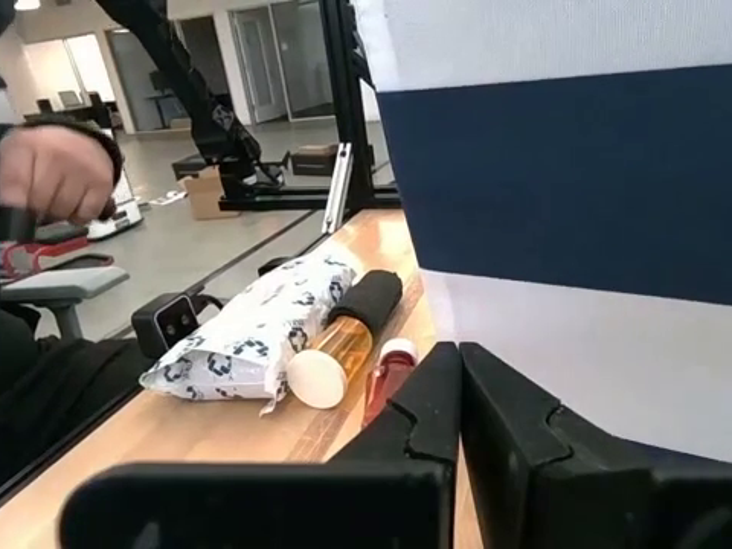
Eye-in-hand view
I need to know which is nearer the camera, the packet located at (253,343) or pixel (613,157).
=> Pixel (613,157)
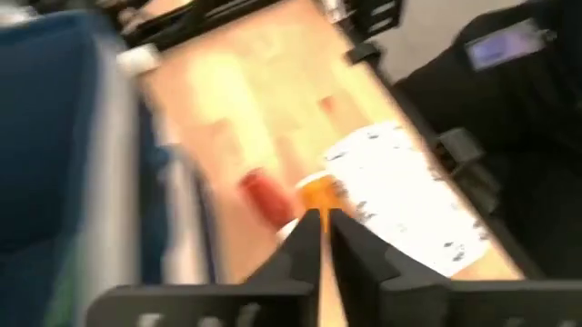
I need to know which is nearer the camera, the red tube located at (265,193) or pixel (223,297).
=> Pixel (223,297)
